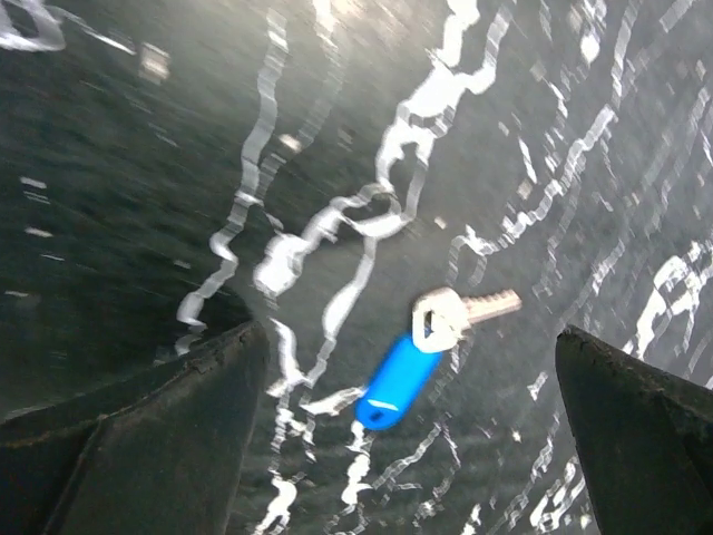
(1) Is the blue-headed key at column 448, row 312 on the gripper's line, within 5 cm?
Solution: yes
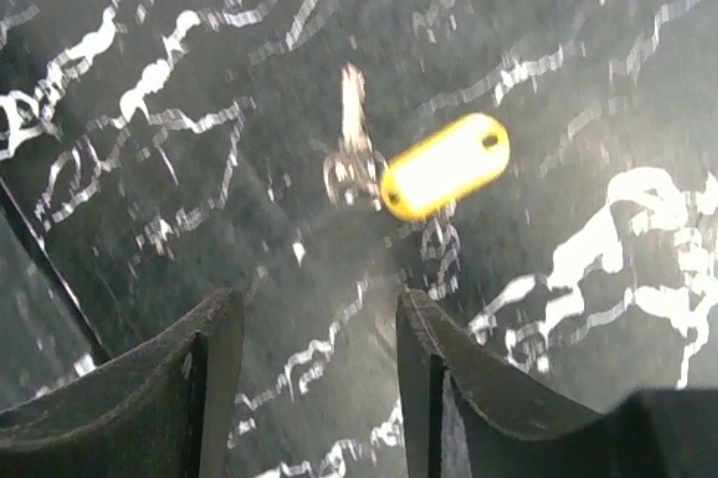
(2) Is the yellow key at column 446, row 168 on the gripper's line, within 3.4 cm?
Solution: no
